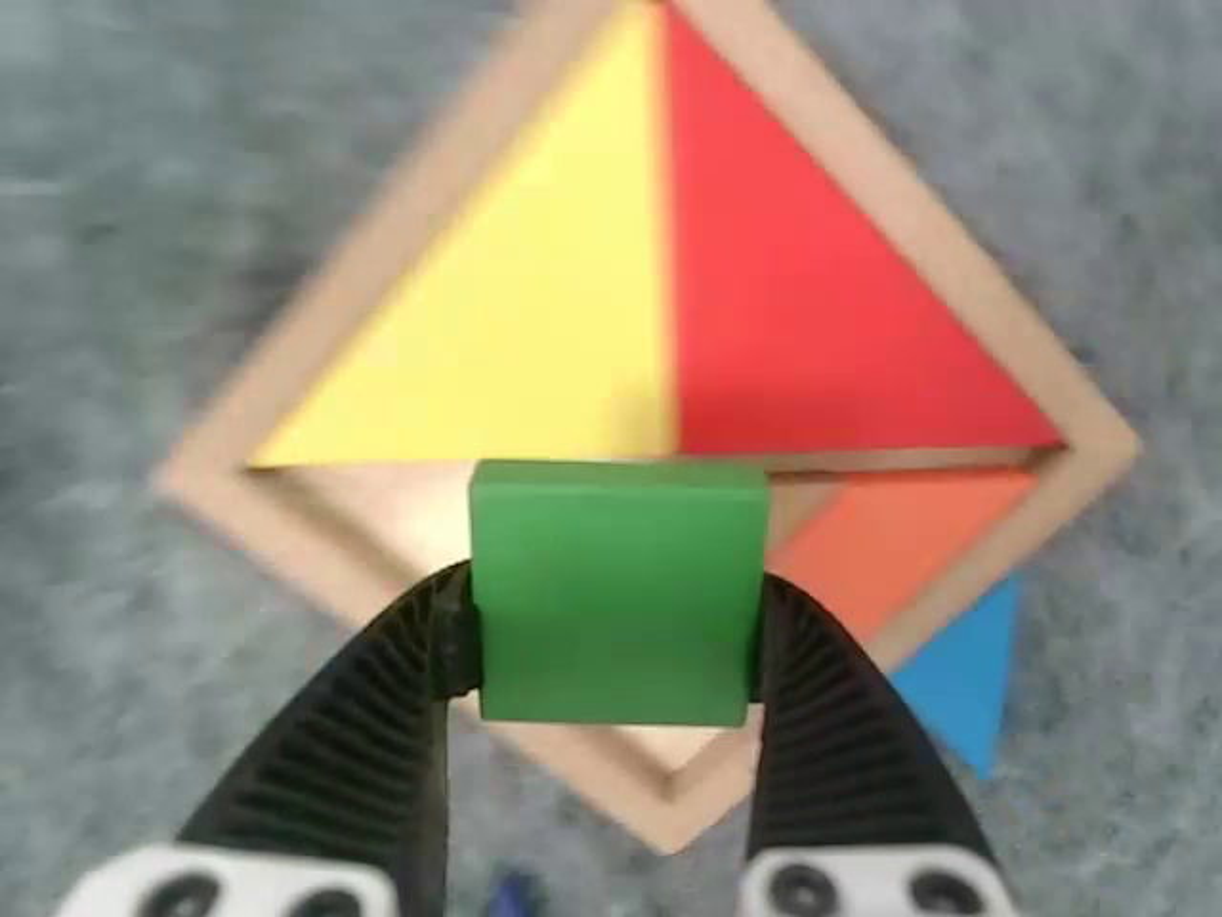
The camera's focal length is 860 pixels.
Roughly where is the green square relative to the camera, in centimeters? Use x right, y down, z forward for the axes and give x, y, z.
(-0.2, 1.5, 11.5)
